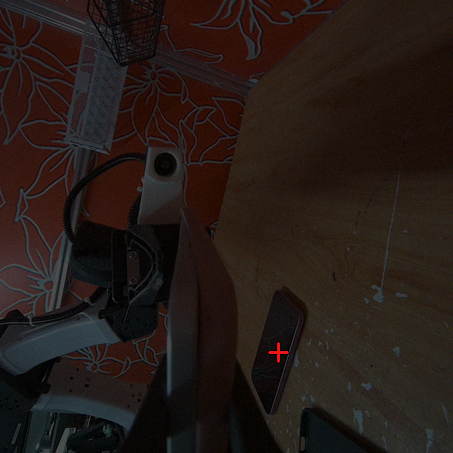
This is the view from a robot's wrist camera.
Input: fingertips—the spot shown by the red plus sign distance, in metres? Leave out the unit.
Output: 0.305
